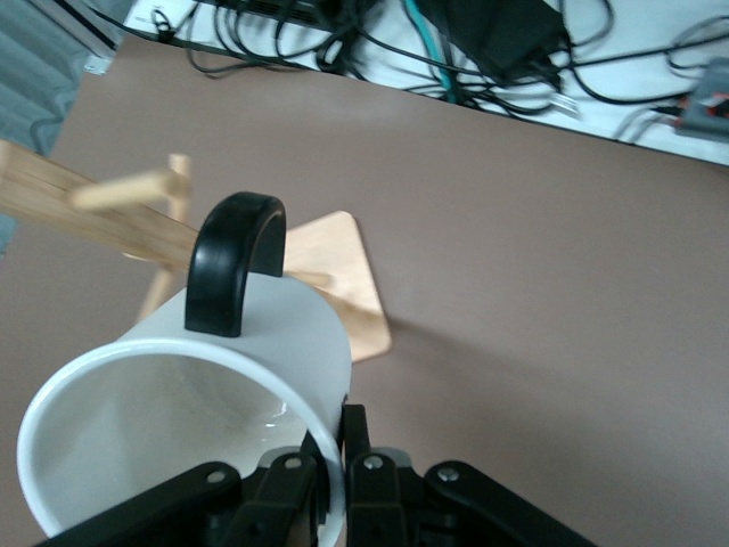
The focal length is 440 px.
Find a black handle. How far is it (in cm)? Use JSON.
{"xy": [242, 239], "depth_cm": 12.6}
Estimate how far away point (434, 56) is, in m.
0.506
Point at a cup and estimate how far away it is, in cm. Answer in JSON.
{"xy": [183, 393], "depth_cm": 19.8}
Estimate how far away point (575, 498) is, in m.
0.391
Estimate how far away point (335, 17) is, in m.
0.544
